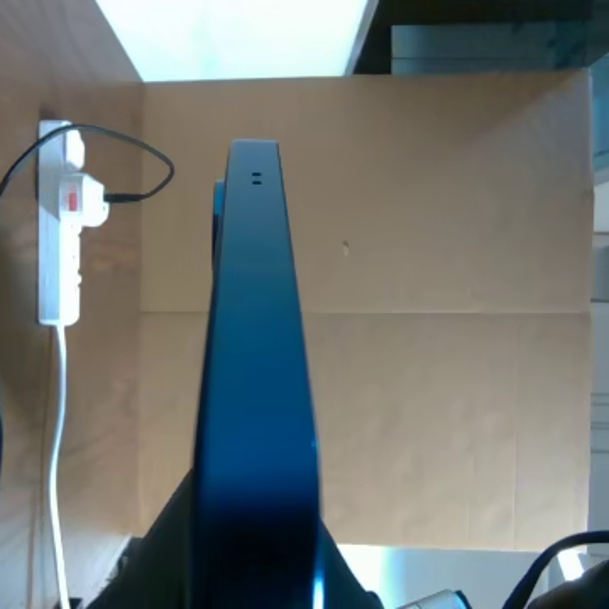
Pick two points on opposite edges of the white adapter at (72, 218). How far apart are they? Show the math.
True size ≈ 20.0 cm
Edges: (72, 131), (72, 323)
Size in pixels = 323 - 131 = 192 px
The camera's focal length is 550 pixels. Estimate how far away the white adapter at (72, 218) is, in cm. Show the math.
Depth = focal length × true size / size in pixels = 550 × 20.0 / 192 = 57.3 cm
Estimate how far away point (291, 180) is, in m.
0.931
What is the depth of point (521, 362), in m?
0.901
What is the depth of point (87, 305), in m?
0.708
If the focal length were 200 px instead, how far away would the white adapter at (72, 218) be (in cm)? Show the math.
Depth = focal length × true size / size in pixels = 200 × 20.0 / 192 = 20.8 cm
